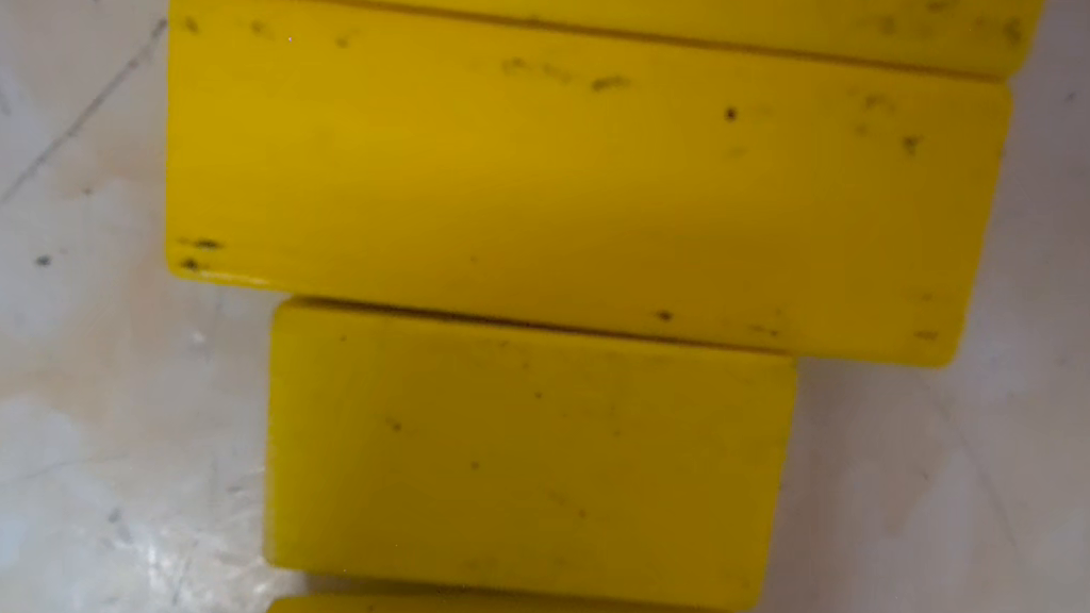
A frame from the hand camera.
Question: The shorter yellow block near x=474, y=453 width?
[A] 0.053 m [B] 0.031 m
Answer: [B] 0.031 m

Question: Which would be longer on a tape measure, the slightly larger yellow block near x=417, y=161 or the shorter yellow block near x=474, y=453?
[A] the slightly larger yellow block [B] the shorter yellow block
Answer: [A] the slightly larger yellow block

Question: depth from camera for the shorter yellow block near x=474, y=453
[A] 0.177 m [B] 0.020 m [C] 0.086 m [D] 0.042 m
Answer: [C] 0.086 m

